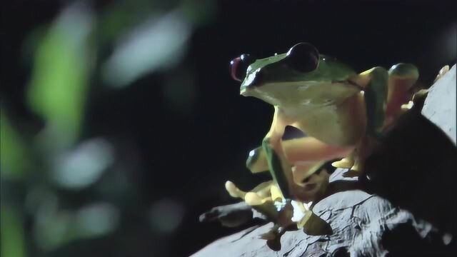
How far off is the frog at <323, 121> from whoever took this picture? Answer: 24.5 cm
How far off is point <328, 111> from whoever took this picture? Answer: 24.4 cm
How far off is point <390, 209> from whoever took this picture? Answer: 22.1 cm
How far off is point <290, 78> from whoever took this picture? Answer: 23.0 cm
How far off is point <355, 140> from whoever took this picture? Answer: 24.4 cm
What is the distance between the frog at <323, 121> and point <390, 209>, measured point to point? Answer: 3.5 cm
